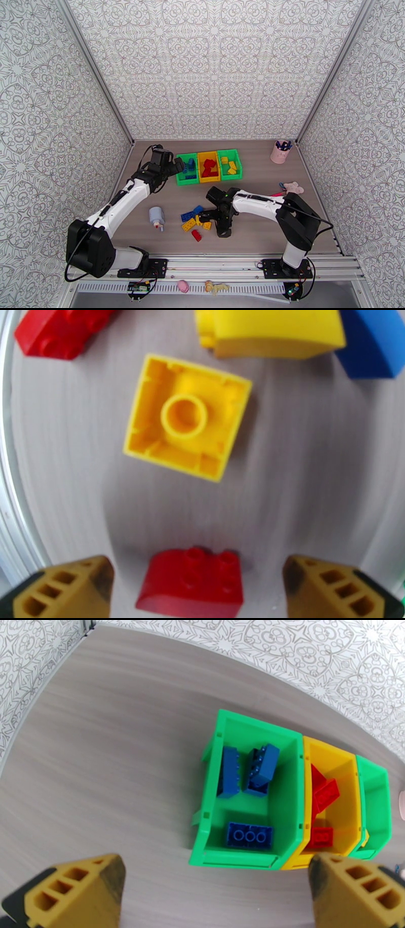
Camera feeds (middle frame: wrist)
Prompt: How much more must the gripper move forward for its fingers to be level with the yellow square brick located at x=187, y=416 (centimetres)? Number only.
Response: 1.0

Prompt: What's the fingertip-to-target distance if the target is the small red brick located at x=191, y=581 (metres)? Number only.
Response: 0.011

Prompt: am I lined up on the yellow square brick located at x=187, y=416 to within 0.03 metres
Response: no

